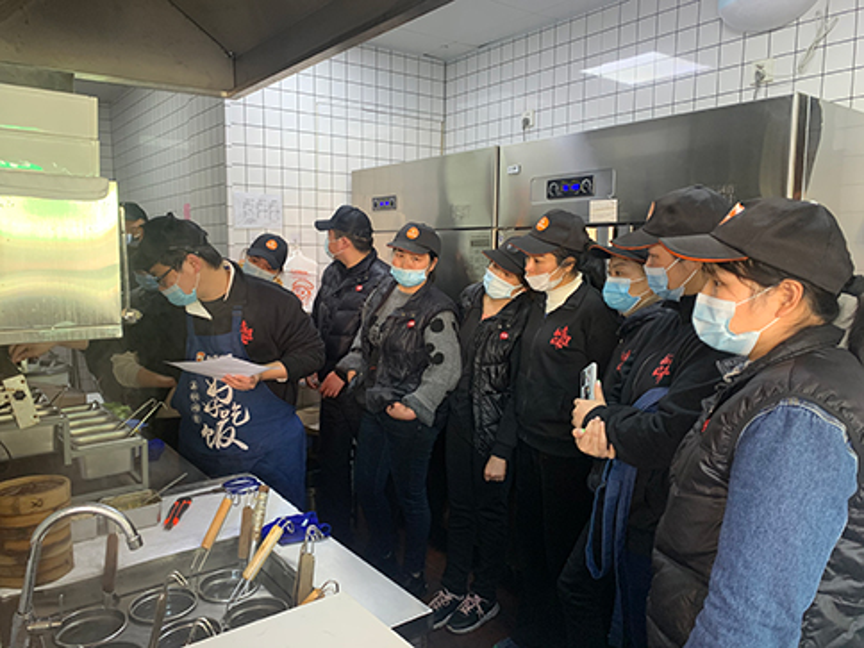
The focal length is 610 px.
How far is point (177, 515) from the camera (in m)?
1.685
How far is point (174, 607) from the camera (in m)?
1.328
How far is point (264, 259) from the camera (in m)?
3.602
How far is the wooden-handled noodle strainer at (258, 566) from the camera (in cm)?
131.0
